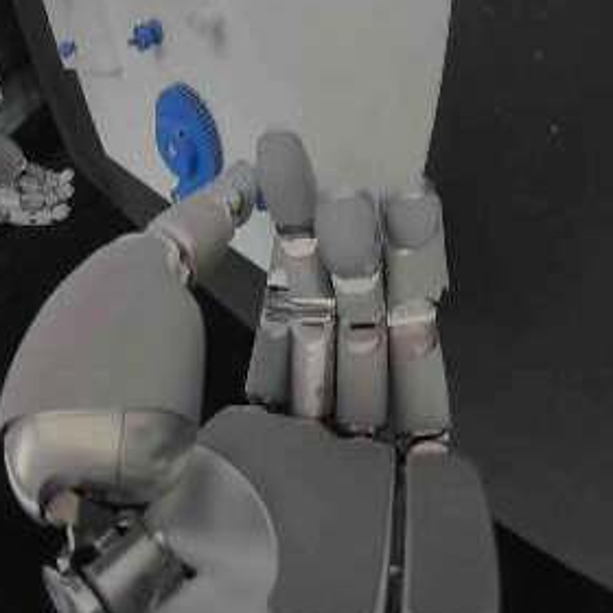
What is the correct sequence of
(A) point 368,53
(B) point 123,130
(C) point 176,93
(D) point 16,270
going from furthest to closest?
(D) point 16,270
(B) point 123,130
(C) point 176,93
(A) point 368,53

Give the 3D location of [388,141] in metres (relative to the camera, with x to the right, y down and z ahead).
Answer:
(0.035, -0.052, 0.112)

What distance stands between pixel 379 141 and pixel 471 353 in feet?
0.35

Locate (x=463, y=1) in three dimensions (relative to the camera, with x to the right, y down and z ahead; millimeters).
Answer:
(54, -71, 68)

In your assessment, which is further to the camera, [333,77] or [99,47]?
[99,47]

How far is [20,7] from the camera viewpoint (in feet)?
0.83

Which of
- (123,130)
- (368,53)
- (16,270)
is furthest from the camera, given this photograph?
(16,270)

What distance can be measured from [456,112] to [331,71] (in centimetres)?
5.0

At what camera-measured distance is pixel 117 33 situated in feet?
0.51

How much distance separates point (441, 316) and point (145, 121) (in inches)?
10.04

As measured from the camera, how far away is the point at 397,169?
117 millimetres

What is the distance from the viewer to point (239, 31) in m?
0.11

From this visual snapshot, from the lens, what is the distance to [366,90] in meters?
0.10

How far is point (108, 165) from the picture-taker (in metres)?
0.37

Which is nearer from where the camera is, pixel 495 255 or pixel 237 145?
pixel 495 255

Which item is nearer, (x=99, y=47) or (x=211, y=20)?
(x=211, y=20)

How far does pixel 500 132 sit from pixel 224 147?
0.495 ft

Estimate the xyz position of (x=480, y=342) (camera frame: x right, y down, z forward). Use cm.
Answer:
(9.2, 1.8, 14.8)

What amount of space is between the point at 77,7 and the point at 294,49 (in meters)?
0.22

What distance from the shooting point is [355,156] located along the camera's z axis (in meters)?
0.12

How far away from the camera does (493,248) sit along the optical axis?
11.5cm

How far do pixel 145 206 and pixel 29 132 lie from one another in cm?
96.7

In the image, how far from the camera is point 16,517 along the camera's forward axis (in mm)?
406
